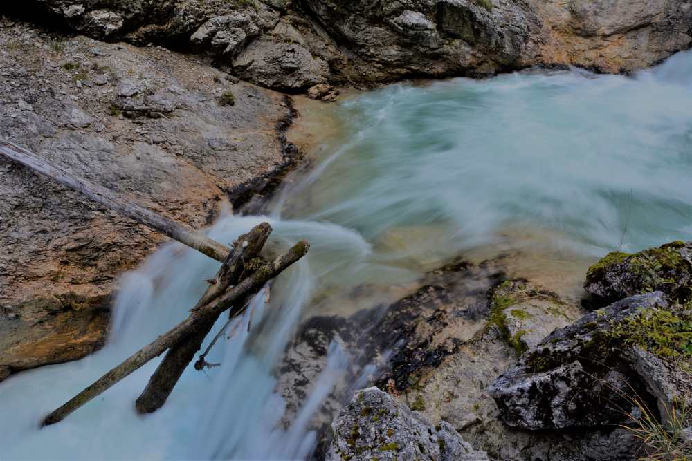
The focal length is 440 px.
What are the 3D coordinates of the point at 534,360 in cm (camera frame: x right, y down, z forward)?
(148, 102, 346)

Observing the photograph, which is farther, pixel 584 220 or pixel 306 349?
pixel 584 220

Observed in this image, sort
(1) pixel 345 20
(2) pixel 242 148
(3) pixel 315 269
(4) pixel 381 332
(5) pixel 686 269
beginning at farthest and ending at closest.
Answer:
(1) pixel 345 20 > (2) pixel 242 148 > (3) pixel 315 269 > (4) pixel 381 332 > (5) pixel 686 269

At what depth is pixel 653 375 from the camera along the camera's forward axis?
280 cm

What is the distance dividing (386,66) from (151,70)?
17.4 ft

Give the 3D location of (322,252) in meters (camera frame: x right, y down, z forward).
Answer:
(-0.32, 0.31, 6.11)

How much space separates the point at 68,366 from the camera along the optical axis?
5172mm

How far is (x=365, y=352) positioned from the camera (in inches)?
184

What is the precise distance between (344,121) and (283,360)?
19.1ft

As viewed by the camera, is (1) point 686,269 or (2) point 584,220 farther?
(2) point 584,220

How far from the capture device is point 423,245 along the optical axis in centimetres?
614

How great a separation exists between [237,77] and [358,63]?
3.02 meters

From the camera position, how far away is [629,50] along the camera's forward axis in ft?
37.9

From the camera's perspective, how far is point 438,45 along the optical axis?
34.2 ft

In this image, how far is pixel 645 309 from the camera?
3164 mm

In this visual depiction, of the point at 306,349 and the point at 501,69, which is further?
the point at 501,69

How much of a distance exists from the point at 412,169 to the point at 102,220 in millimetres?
5031

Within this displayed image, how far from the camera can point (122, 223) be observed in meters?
5.73

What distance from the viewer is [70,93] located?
6.79 meters

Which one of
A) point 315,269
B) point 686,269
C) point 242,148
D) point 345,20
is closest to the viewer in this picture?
point 686,269

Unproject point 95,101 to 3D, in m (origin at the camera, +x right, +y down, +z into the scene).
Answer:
(-3.93, -2.03, 6.91)

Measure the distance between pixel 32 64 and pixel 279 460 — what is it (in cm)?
681

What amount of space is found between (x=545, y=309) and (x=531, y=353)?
1.24 meters
